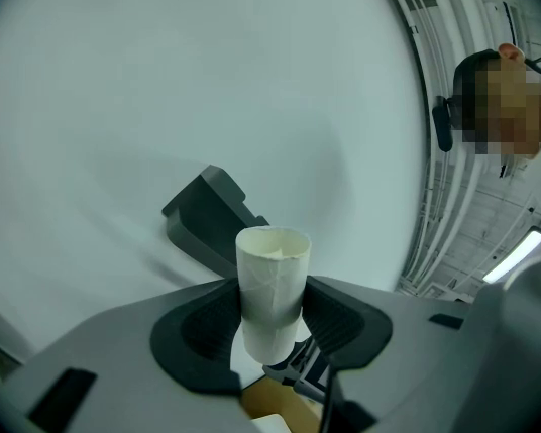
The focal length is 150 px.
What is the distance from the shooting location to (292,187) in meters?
0.29

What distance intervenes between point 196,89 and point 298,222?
0.999ft

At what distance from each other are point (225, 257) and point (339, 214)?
1.167 ft

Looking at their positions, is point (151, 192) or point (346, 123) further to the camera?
point (346, 123)

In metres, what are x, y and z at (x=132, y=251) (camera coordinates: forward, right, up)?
(0.178, -0.203, -0.055)

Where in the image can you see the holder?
(206, 216)

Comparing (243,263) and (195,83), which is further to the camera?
(195,83)

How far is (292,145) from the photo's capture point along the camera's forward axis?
0.26 m

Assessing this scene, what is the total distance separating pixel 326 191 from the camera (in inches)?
13.76

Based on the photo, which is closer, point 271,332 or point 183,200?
point 271,332

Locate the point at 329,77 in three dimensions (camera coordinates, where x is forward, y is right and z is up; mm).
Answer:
(240, 128, 297)

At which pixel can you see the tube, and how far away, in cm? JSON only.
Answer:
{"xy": [273, 290], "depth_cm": 7.5}

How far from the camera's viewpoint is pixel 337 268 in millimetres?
528

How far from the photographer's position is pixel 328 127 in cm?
28.5

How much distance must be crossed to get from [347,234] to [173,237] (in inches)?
19.50

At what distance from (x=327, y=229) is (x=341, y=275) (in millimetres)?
295

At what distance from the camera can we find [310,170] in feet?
0.98

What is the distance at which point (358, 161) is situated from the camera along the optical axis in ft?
1.26

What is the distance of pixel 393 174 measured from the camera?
565mm
